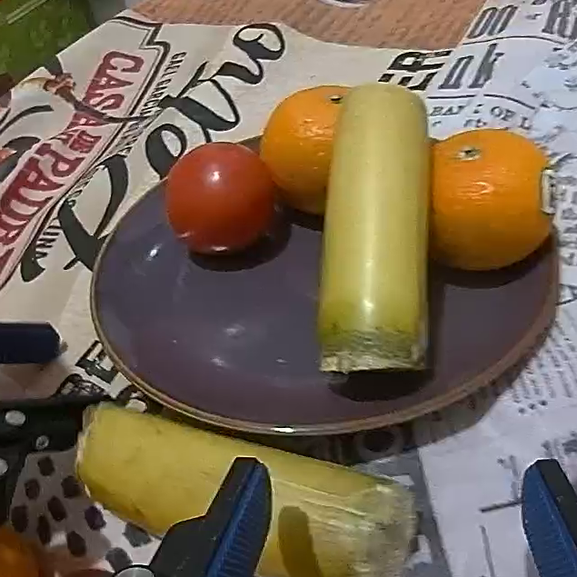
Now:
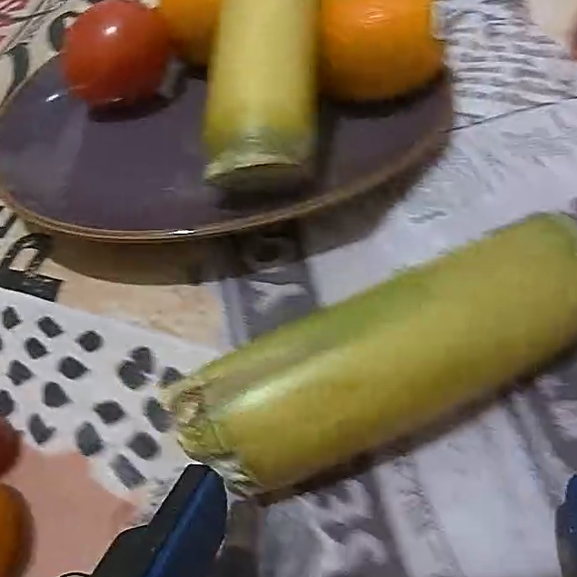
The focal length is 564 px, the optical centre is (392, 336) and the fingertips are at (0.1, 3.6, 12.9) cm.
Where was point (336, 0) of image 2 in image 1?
[446, 166]
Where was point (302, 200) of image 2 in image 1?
[417, 399]
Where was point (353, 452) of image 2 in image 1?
out of view
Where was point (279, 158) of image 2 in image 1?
[396, 362]
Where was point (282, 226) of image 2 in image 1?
[396, 424]
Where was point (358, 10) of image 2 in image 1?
[468, 182]
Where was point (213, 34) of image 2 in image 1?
[321, 197]
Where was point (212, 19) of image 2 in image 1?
[319, 177]
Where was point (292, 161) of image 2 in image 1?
[409, 364]
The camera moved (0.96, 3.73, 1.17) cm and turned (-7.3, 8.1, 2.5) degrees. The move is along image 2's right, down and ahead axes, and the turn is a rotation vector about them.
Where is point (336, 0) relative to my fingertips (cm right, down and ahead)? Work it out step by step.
Same point in image 1: (446, 166)
Lens distortion: too large to triangulate
Depth ≈ 18.7 cm
Right of the camera ≈ -2.1 cm
Down from the camera ≈ -12.8 cm
Offset = (right, down, depth) - fingertips = (-2.1, -12.8, 18.7) - (0.1, 3.6, 12.9) = (-2.2, -16.4, 5.8) cm
Between the fingers? no
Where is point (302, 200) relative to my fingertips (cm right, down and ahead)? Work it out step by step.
Same point in image 1: (417, 399)
Lens distortion: small
Corrected for the turn = (417, 399) rotated by (7.3, -8.1, -2.5) degrees = (338, 327)
Disparity in y = 327 - 200 = 127 px
Pixels from centre = 327 - 336 = -9 px
Depth = (focal length × move down - pixels from centre × move ahead) / disparity = (564 × 3.73 - (-9) × 1.17) / 127 = (2103.72 - (-10.53)) / 127 = 2114.25 / 127 = 16.6 cm
Right of the camera = (x - centre x) × depth / focal length = (302 - 392) × 16.6 / 564 = -2.6 cm
Down from the camera = (y - centre y) × depth / focal length = (200 - 336) × 16.6 / 564 = -4.0 cm
Offset = (right, down, depth) - fingertips = (-2.6, -4.0, 16.6) - (0.1, 3.6, 12.9) = (-2.7, -7.6, 3.7) cm
Between the fingers? no
